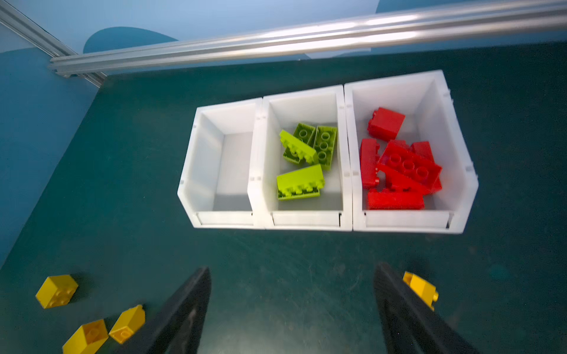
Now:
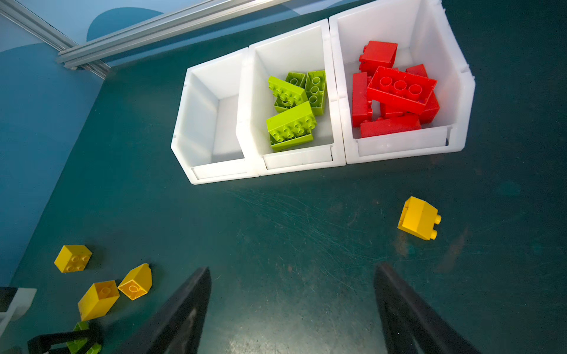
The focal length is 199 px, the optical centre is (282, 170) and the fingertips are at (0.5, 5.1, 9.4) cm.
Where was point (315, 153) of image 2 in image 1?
[324, 218]
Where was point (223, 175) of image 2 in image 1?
[228, 224]
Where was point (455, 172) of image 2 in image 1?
[452, 249]
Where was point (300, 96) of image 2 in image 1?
[312, 158]
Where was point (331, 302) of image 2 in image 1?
out of view
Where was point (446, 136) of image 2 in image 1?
[447, 221]
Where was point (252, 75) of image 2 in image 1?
[266, 130]
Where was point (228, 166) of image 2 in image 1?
[234, 216]
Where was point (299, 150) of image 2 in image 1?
[308, 212]
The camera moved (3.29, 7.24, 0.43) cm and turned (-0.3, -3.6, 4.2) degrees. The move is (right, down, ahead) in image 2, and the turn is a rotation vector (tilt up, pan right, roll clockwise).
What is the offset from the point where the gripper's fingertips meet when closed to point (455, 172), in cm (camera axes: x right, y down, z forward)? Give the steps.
Same point in image 1: (452, 249)
Lens distortion: small, but non-square pixels can throw off triangulation
Depth ≈ 23.3 cm
Right of the camera = (x - centre x) * depth / focal length = (455 - 282) * 23.3 / 199 = 20.3 cm
Down from the camera = (y - centre y) * depth / focal length = (172 - 170) * 23.3 / 199 = 0.2 cm
Offset = (right, down, depth) - fingertips = (20.3, 0.2, 23.3) - (0.5, 5.1, 9.4) = (19.8, -4.9, 13.9) cm
Would closing now pinch that exact spot? no
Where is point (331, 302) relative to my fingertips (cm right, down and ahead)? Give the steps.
Same point in image 1: out of view, so can't triangulate
Depth ≈ 23.2 cm
Right of the camera ≈ 5.7 cm
Down from the camera ≈ 14.4 cm
Offset = (right, down, depth) - fingertips = (5.7, 14.4, 23.2) - (0.5, 5.1, 9.4) = (5.2, 9.3, 13.8) cm
Would closing now pinch that exact spot? no
